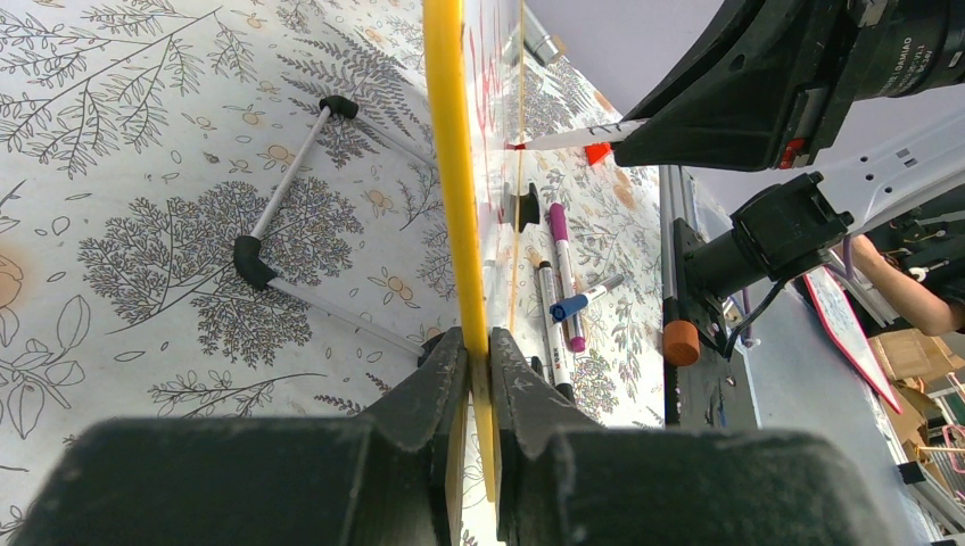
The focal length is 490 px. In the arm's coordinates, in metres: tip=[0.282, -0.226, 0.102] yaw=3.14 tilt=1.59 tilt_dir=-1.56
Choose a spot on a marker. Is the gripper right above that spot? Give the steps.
Marker: at (558, 215)
Going straight down, the gripper lands at: (345, 441)
Gap right in the picture ≈ 0.143 m
Gap up in the picture ≈ 0.230 m
Picture right, in the arm's axes = (cos(yaw), sin(yaw)) = (cos(3.14), sin(3.14)) = (-1.000, 0.002)
Picture up, in the arm's axes = (-sin(yaw), cos(yaw)) = (-0.002, -1.000)
Move = gap right × picture right + gap up × picture up = 0.143 × (-1.000, 0.002) + 0.230 × (-0.002, -1.000) = (-0.143, -0.230) m
Target = tip + move = (0.282, -0.226) + (-0.143, -0.230) = (0.139, -0.456) m
Length of the move = √((-0.143)² + (-0.230)²) = 0.271 m
Lined up (within 0.02 m)? 0.271 ≥ 0.02, so no
